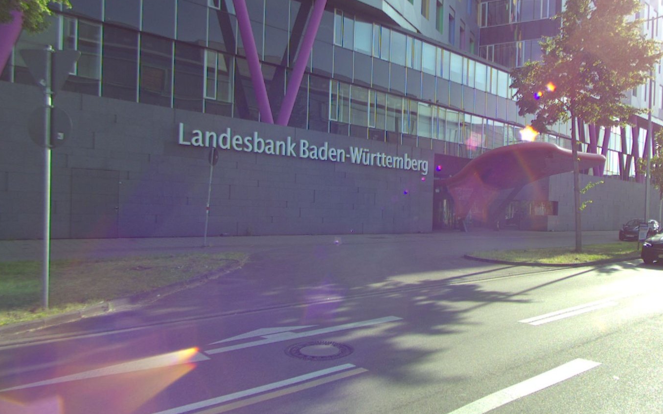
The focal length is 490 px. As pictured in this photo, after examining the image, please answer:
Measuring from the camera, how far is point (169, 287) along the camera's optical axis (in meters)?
8.80

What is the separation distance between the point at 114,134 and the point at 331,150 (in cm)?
982

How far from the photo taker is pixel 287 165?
74.4ft

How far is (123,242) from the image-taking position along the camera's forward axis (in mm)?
16810

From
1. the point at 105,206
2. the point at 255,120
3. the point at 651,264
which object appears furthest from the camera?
the point at 255,120

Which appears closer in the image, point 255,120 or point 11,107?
point 11,107

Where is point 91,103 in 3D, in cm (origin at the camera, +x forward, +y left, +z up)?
(1775, 839, 348)

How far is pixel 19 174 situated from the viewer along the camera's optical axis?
16512 mm

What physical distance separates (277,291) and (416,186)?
20127 millimetres

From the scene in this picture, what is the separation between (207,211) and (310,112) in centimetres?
1007

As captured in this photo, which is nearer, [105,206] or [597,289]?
[597,289]

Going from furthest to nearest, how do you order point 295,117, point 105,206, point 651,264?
1. point 295,117
2. point 105,206
3. point 651,264

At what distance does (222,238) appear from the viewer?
19.6 m

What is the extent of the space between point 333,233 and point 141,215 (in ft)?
29.6

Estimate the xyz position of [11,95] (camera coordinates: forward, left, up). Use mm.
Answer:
(16363, 10211, 3428)

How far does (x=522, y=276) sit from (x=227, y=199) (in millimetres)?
13135

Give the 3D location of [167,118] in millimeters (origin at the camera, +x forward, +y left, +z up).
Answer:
(19317, 6305, 3287)

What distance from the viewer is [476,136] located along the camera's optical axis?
38876 mm

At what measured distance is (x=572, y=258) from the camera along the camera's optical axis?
50.6 feet

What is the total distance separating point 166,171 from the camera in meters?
19.3

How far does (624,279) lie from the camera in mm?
11041

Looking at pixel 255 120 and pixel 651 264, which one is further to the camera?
pixel 255 120

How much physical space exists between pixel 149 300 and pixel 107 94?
45.8 feet
